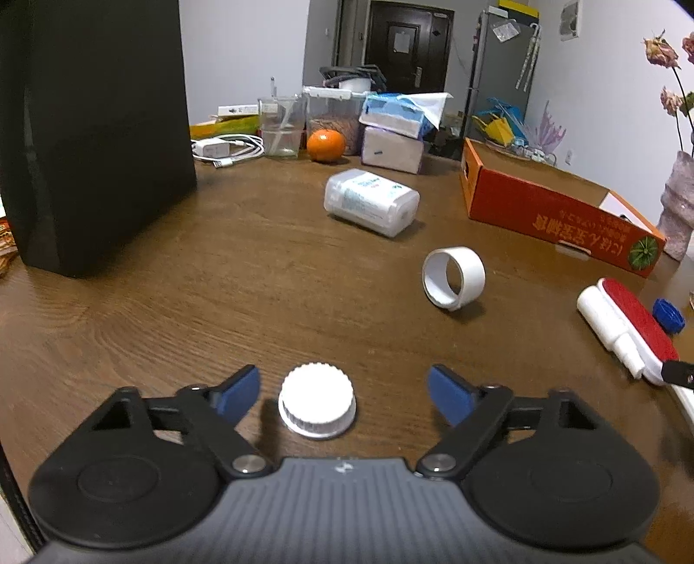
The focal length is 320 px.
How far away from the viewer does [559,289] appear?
0.282 meters

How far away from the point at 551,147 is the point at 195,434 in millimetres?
2467

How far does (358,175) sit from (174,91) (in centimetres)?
26.7

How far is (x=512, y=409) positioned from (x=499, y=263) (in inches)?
9.97

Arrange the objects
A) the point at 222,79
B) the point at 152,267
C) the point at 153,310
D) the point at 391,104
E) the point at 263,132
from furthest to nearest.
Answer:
the point at 222,79
the point at 263,132
the point at 391,104
the point at 152,267
the point at 153,310

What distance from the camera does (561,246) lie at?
0.363 meters

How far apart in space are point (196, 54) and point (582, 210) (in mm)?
3301

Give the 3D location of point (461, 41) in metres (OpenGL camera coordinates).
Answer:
(1.598, 3.415, -3.278)

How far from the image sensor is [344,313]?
0.753ft

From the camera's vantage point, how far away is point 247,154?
52.1cm

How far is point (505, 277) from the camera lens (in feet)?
0.942

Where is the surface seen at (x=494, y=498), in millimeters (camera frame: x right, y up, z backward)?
(27, -38, -46)

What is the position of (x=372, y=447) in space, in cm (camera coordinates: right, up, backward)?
(1.4, -8.0, -15.2)

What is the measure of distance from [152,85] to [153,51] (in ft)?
0.149

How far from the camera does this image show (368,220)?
0.317 meters

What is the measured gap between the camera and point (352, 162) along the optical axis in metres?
0.533

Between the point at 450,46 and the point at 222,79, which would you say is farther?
the point at 450,46

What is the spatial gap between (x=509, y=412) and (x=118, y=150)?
381mm

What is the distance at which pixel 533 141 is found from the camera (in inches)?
82.12

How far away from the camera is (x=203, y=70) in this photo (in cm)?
230.3

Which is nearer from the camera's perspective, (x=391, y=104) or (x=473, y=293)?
(x=473, y=293)

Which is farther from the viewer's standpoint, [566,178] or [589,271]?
[566,178]

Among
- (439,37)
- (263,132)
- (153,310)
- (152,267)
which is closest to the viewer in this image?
(153,310)
